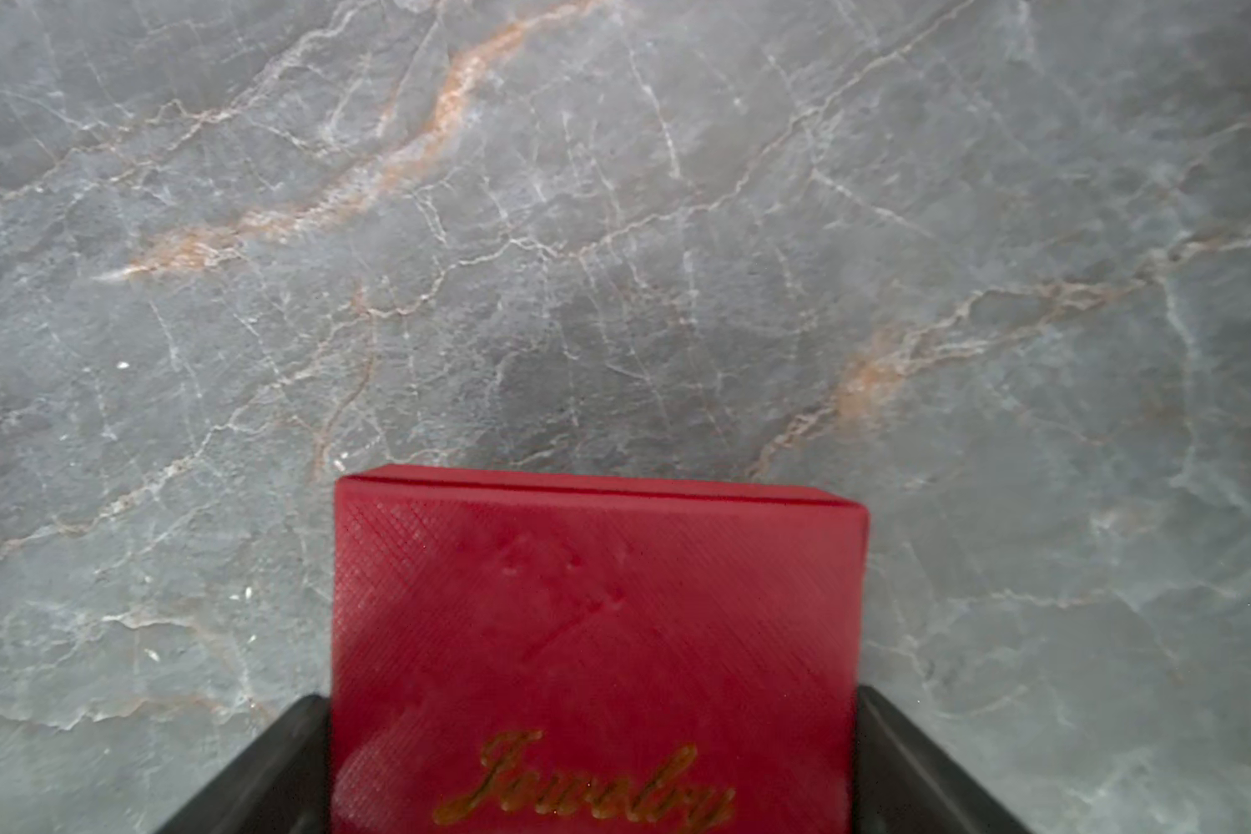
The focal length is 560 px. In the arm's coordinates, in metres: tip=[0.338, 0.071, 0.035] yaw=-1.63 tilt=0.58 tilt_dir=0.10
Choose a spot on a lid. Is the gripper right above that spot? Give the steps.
Lid: at (597, 637)
Spot straight below the gripper: (591, 717)
Gap right in the image: about 0.002 m
Gap up in the image: about 0.016 m
Image right, in the arm's axes = (cos(yaw), sin(yaw)) = (cos(-1.63), sin(-1.63)) = (-0.059, -0.998)
Image up, in the arm's axes = (-sin(yaw), cos(yaw)) = (0.998, -0.059)
Move = gap right * image right + gap up * image up = 0.002 * (-0.059, -0.998) + 0.016 * (0.998, -0.059) = (0.016, -0.003) m
New position = tip + move = (0.338, 0.071) + (0.016, -0.003) = (0.354, 0.068) m
Distance to move = sqrt(0.016^2 + (-0.003)^2) = 0.016 m
Lined up (within 0.02 m)? 0.016 < 0.02, so yes
